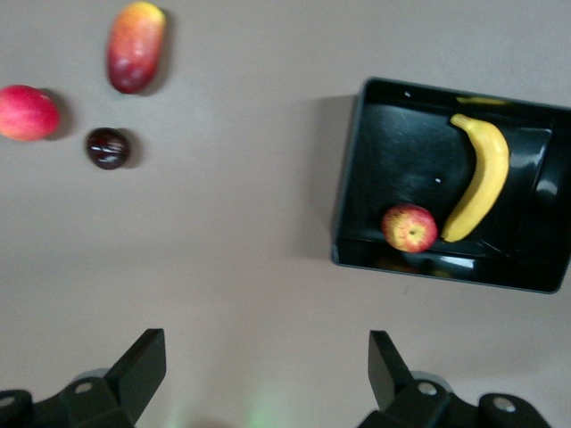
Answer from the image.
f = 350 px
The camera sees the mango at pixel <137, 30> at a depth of 17.3 in.
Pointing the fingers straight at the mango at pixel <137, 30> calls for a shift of 7.2 in left and 10.9 in up.
